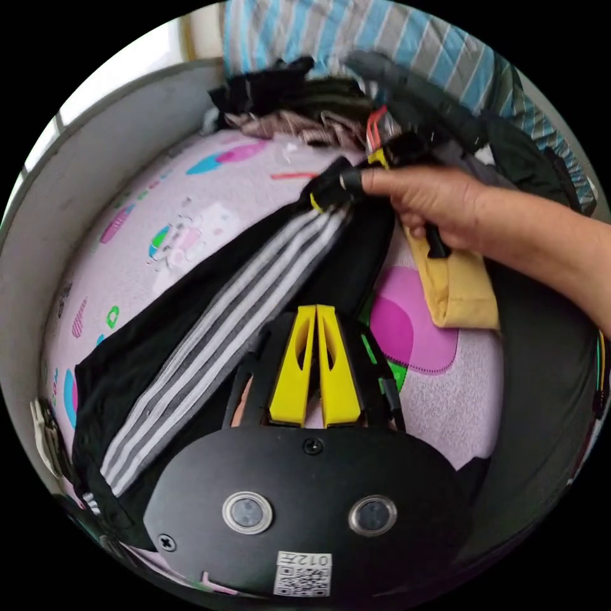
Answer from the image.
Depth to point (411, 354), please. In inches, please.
approx. 9.1 in

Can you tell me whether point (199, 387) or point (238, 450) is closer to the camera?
point (238, 450)

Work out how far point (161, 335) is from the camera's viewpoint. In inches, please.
approx. 8.5 in

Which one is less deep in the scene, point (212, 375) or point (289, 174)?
point (212, 375)

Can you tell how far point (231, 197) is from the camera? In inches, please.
approx. 13.7 in

